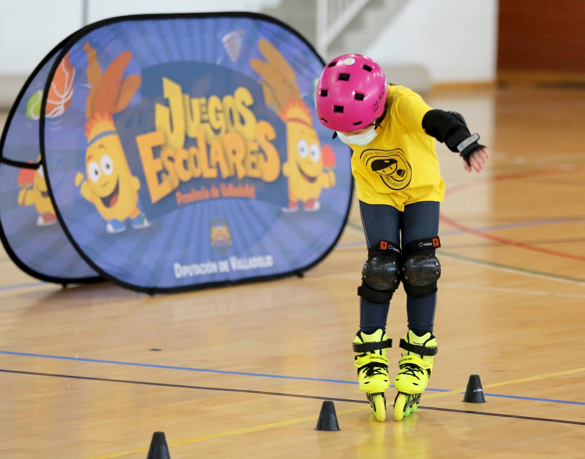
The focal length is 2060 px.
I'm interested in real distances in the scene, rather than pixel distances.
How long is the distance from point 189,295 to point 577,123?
16.0m

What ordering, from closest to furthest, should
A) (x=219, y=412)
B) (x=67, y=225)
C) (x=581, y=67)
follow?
(x=219, y=412), (x=67, y=225), (x=581, y=67)

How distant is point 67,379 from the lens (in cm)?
754

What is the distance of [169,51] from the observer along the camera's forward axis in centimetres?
1085

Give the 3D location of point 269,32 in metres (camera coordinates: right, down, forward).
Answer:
(-0.13, -1.09, 11.47)

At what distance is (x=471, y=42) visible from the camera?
121ft

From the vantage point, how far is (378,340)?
6.66 metres

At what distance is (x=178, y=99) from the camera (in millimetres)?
10852

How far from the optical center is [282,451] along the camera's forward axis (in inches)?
234

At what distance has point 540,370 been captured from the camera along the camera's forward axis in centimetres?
760

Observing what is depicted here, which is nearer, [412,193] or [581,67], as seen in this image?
[412,193]

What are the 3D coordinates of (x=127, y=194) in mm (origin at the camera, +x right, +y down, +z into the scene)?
(-839, -175, 10500)

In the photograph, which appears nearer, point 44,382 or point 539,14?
point 44,382

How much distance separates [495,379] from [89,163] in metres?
3.49

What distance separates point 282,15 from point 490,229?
1938cm

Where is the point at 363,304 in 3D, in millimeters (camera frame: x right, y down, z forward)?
(232, 243, 6707)

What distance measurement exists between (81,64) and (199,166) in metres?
1.03

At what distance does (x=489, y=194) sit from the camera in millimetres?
16094

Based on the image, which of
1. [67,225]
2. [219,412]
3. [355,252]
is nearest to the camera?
[219,412]

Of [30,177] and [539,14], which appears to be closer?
[30,177]

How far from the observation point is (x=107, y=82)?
410 inches

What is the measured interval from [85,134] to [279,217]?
1.50 m

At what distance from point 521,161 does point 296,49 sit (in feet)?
27.1
